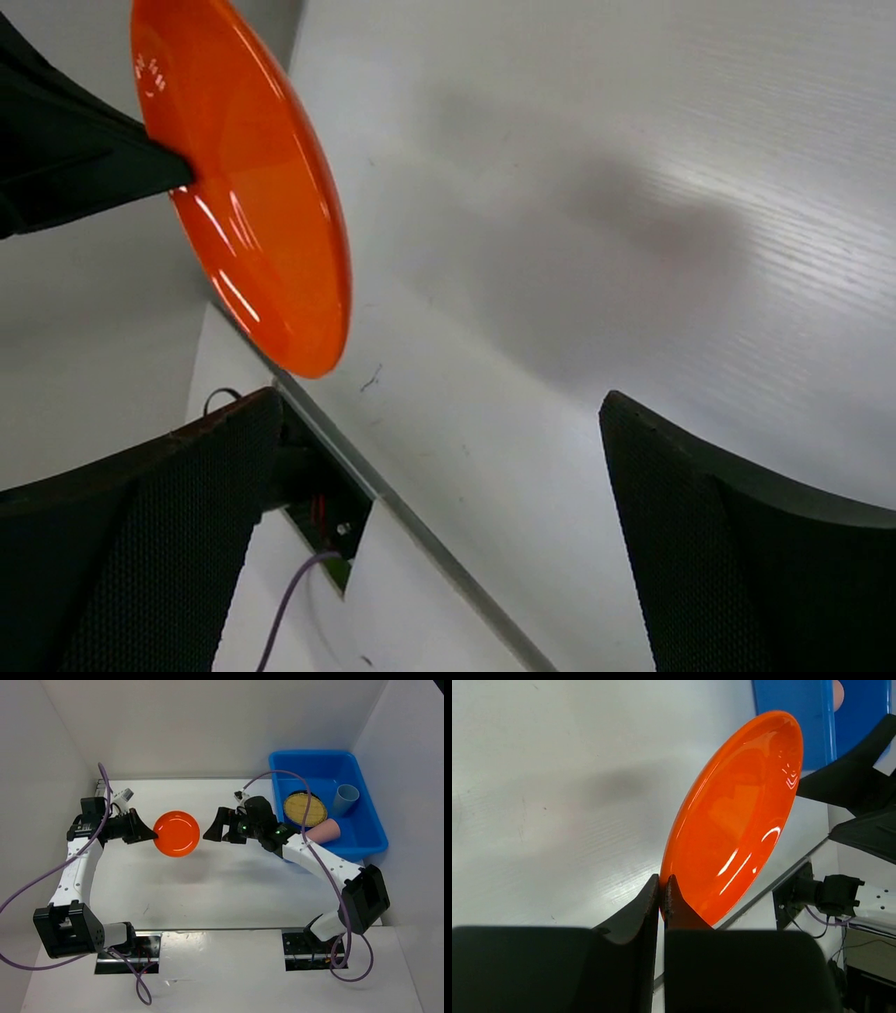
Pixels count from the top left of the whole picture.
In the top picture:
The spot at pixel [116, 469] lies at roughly 9.0 cm from the camera.
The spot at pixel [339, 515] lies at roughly 52.6 cm from the camera.
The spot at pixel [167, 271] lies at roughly 66.8 cm from the camera.
